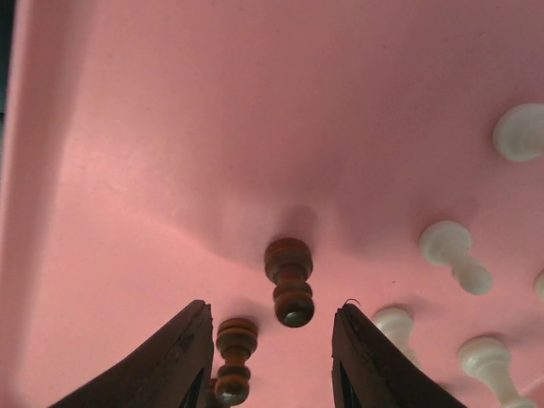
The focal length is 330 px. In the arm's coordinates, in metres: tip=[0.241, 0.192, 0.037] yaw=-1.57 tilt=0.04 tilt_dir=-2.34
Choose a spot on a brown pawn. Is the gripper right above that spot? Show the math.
Brown pawn: pixel (287, 257)
Going straight down, the gripper lands at: (276, 321)
Error right in the image ≈ 0.004 m
Error up in the image ≈ 0.010 m
Image right, in the arm's axes = (cos(yaw), sin(yaw)) = (cos(-1.57), sin(-1.57)) = (0.001, -1.000)
Image up, in the arm's axes = (-sin(yaw), cos(yaw)) = (1.000, 0.001)
Move = error right · image right + error up · image up = 0.004 · (0.001, -1.000) + 0.010 · (1.000, 0.001) = (0.010, -0.004) m
Goal = tip + move = (0.241, 0.192) + (0.010, -0.004) = (0.251, 0.188) m
Length of the move = √(0.010² + (-0.004)²) = 0.011 m
Lined up (within 0.02 m)? 0.011 < 0.02, so yes
